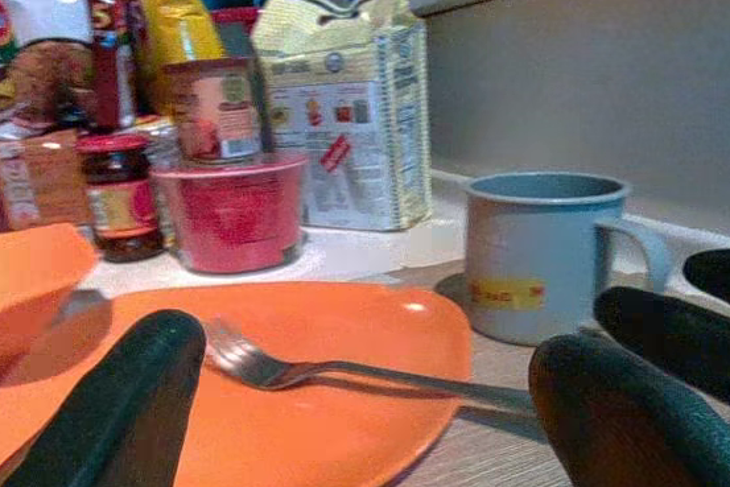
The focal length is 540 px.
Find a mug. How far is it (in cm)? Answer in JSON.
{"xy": [539, 226], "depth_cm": 25.4}
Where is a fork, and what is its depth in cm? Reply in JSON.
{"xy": [234, 353], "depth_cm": 26.3}
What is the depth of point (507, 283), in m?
0.273
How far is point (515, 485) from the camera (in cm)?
19.3
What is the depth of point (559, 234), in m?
0.253
